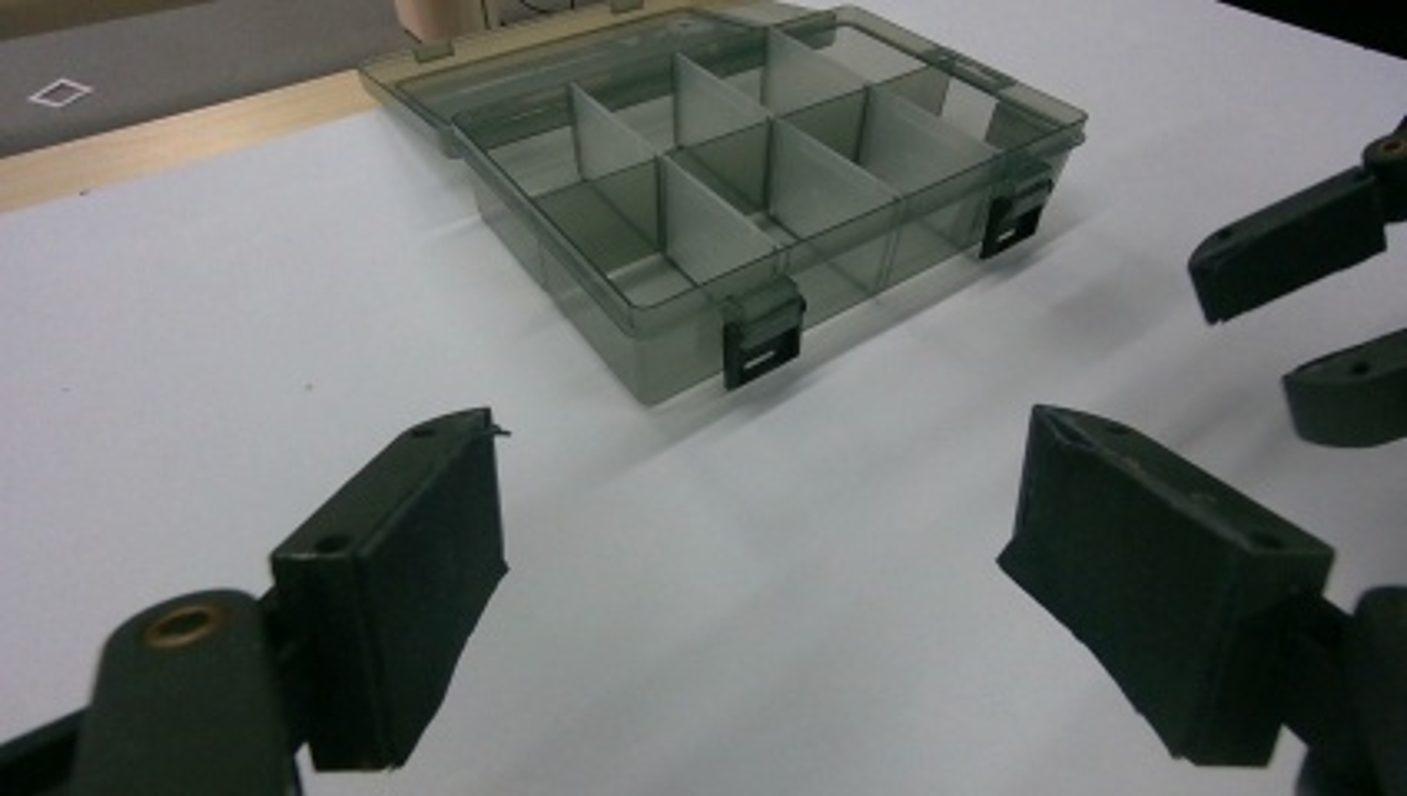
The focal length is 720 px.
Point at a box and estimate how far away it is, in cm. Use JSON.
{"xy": [744, 157], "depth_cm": 26.2}
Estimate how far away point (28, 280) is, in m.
0.255
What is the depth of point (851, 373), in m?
0.236
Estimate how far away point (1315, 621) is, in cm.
6.3
